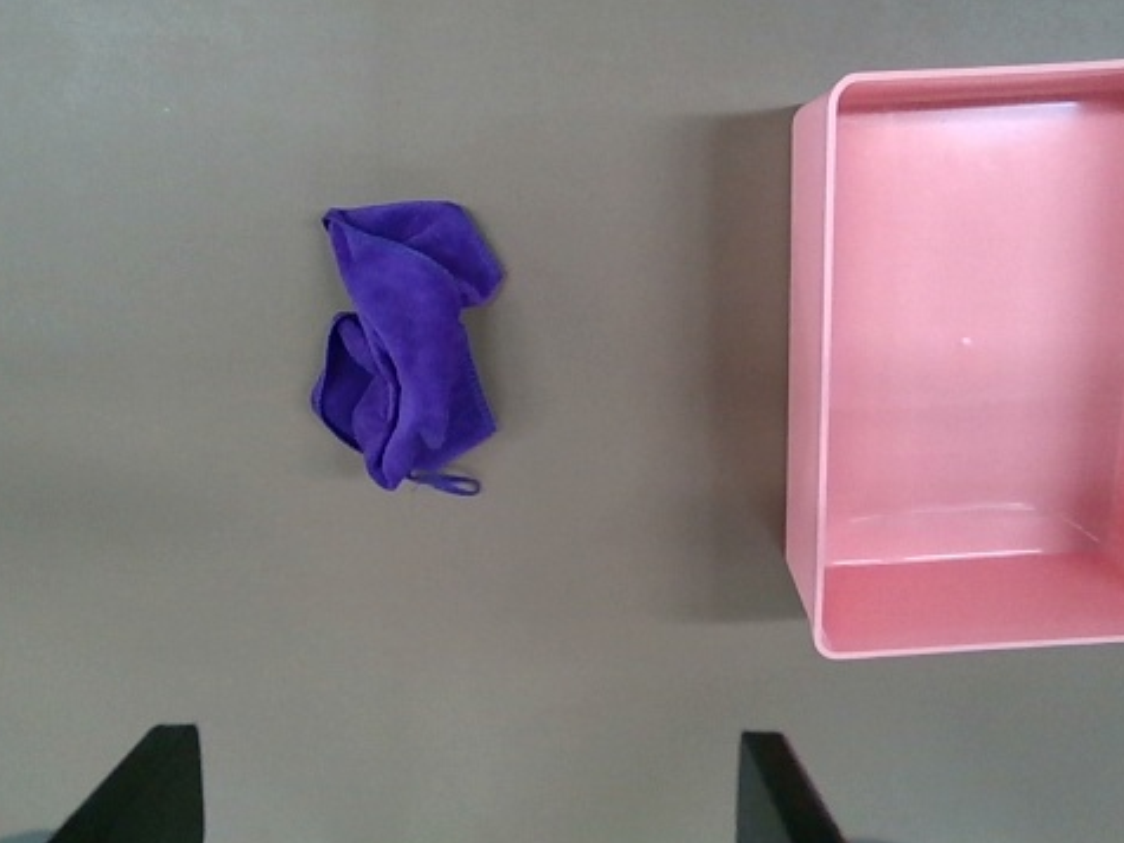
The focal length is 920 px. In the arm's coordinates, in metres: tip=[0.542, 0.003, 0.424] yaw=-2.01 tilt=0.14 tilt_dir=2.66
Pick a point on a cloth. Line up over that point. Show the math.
Cloth: pixel (402, 374)
Spot straight below the gripper: (518, 343)
Offset right in the image: about -0.064 m
Offset up in the image: about -0.005 m
Image right, in the arm's axes = (cos(yaw), sin(yaw)) = (cos(-2.01), sin(-2.01)) = (-0.425, -0.905)
Image up, in the arm's axes = (-sin(yaw), cos(yaw)) = (0.905, -0.425)
Move = offset right * image right + offset up * image up = -0.064 * (-0.425, -0.905) + (-0.005) * (0.905, -0.425) = (0.023, 0.060) m
Goal = tip + move = (0.542, 0.003) + (0.023, 0.060) = (0.565, 0.063) m
Distance to move = sqrt(0.023^2 + 0.060^2) = 0.064 m
Lined up before the move (within 0.02 m)? 0.064 >= 0.02, so no
